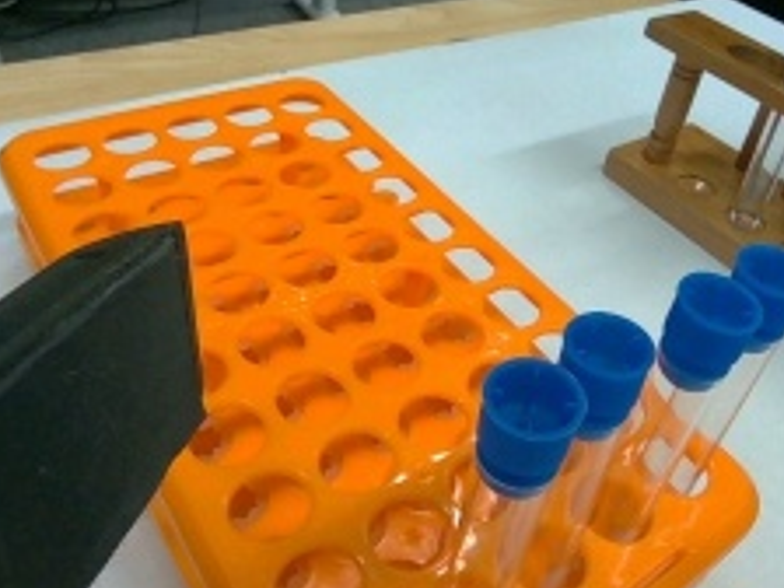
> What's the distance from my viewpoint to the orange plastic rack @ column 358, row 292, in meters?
Approximately 0.228 m.
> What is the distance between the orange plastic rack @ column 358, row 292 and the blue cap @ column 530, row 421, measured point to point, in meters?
~0.117 m
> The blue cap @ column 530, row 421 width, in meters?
Best guess: 0.014 m.
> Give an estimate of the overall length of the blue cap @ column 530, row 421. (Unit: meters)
Somewhere around 0.021 m.
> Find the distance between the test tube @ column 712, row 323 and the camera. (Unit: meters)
0.137 m.
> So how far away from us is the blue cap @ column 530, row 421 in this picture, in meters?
Approximately 0.122 m.
